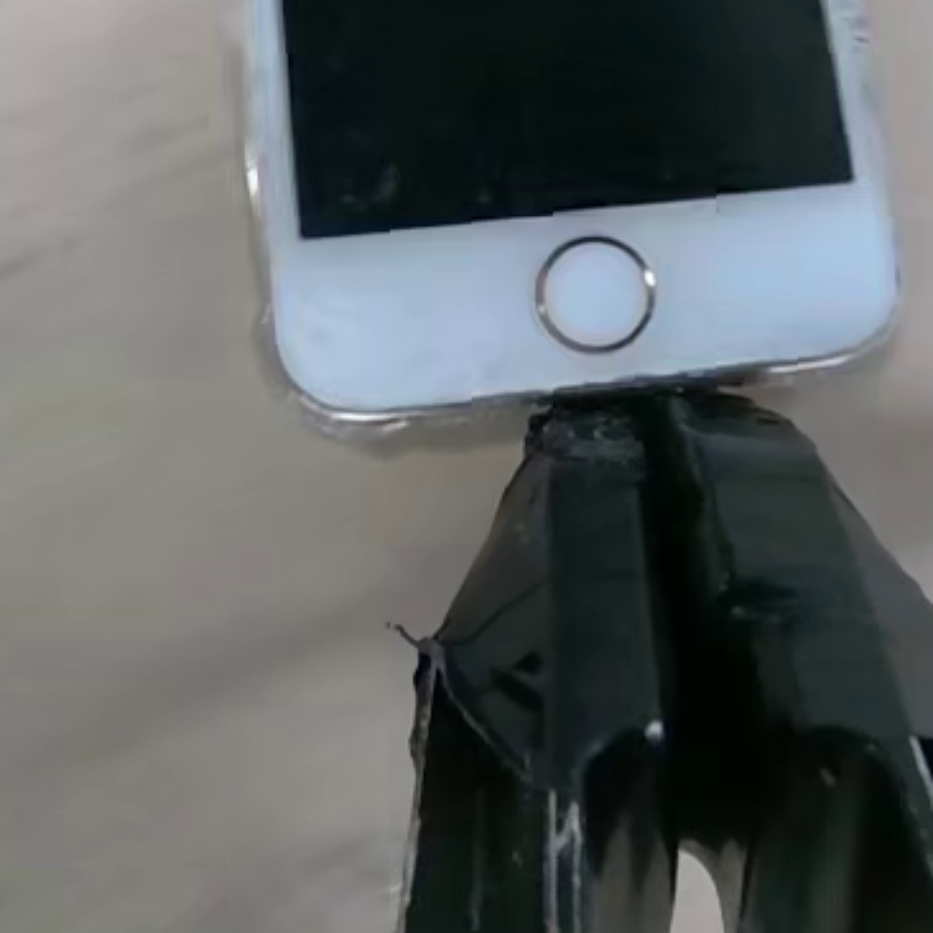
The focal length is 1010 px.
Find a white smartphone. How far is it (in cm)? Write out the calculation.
Position in the image: (562, 121)
Edges: (245, 81), (857, 4)
Span in the image = √((857 − 245)² + (81 − 4)²) = 617 px
Real span ≈ 5.9 cm
Depth = focal length × real span ÷ span in the image = 1010 × 5.9 ÷ 617 = 9.7 cm
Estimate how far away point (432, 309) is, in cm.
9.2
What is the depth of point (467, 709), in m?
0.060
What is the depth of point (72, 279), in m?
0.098
